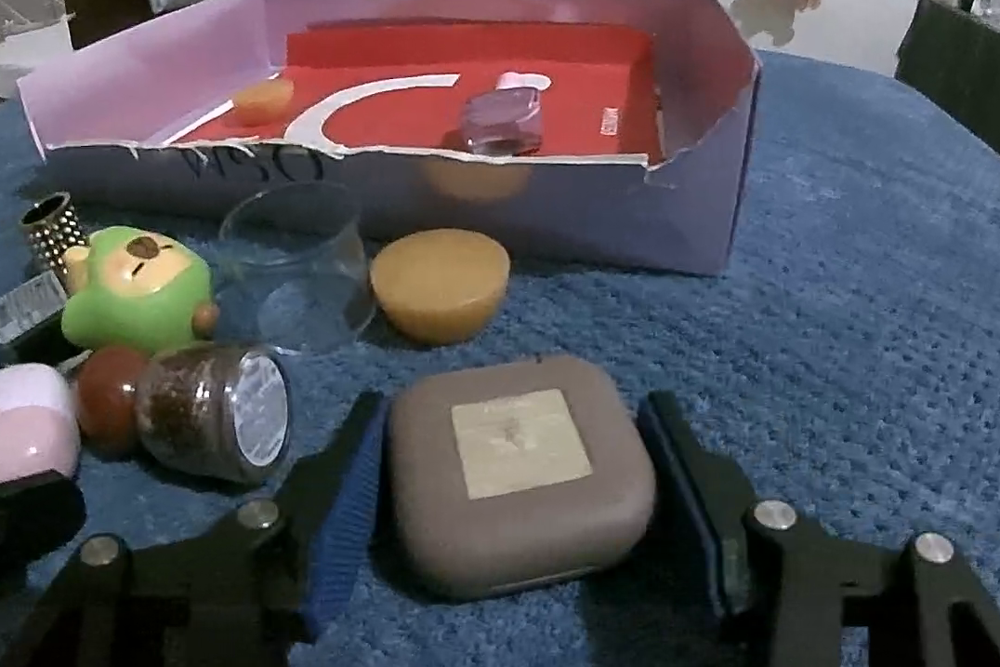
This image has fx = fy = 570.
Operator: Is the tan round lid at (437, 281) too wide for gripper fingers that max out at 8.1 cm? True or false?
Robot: False.
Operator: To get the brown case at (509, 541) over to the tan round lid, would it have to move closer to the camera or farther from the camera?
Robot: farther
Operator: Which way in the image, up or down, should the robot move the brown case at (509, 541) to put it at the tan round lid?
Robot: up
